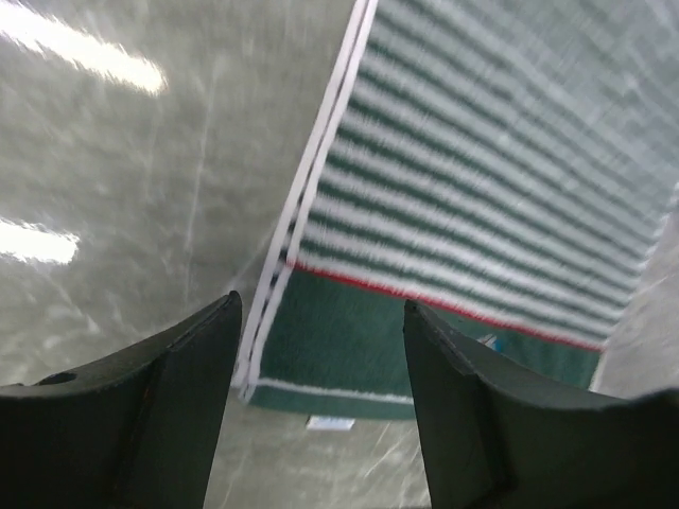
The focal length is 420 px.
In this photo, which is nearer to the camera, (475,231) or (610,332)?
(475,231)

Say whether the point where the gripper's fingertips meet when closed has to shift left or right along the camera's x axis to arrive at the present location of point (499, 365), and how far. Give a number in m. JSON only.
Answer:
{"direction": "right", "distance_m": 0.040}

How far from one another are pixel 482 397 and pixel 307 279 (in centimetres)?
17.8

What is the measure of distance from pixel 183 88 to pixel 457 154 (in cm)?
16.7

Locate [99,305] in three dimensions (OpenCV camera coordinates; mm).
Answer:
(-118, 24, 204)

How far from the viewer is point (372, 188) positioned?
0.25 metres

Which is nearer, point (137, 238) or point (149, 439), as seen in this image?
point (149, 439)

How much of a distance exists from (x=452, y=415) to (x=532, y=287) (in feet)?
0.90

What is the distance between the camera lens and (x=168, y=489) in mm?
90

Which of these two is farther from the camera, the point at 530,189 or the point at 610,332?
the point at 610,332

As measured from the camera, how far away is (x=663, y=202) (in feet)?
1.26

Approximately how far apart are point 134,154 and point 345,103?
0.367 ft

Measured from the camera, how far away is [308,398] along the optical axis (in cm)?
26.5

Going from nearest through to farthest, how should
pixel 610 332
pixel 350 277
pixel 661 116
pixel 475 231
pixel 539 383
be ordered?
1. pixel 539 383
2. pixel 350 277
3. pixel 475 231
4. pixel 661 116
5. pixel 610 332

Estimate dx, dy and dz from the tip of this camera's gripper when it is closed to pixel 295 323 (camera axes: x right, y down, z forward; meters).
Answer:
(-0.020, 0.022, 0.099)

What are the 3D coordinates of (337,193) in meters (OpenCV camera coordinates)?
(0.000, -0.037, 0.240)

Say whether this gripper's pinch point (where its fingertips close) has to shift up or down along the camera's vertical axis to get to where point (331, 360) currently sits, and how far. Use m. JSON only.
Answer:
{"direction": "down", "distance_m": 0.048}

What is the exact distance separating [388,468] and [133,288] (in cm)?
23.6

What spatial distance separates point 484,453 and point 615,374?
468 mm

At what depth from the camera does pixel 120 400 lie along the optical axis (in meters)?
0.07

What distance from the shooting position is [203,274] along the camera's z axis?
0.22m

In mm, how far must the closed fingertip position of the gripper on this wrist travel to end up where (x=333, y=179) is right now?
108

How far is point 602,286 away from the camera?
1.235 feet

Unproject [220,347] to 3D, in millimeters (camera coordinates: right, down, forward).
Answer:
(-36, 28, 127)

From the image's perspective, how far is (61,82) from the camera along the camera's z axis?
0.17 meters

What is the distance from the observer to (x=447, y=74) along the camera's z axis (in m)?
0.25

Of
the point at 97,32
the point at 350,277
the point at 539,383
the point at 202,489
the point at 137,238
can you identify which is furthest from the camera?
the point at 350,277
